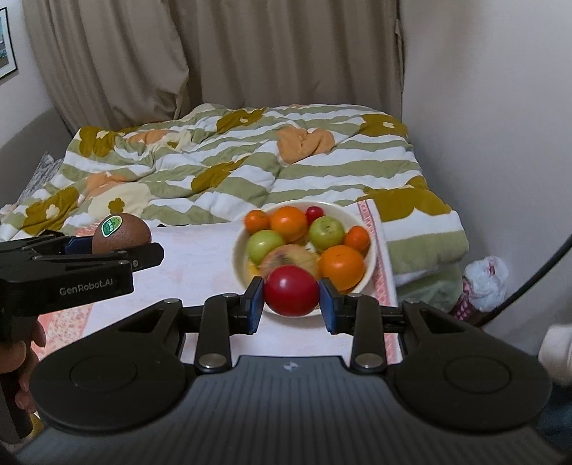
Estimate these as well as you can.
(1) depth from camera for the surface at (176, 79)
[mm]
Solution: 1136
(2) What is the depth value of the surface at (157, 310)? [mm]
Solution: 83
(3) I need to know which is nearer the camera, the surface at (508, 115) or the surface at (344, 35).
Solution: surface at (508, 115)
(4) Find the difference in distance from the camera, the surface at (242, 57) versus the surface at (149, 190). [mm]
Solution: 373
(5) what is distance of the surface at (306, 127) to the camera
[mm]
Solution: 1091
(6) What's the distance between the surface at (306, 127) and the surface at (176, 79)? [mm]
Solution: 721
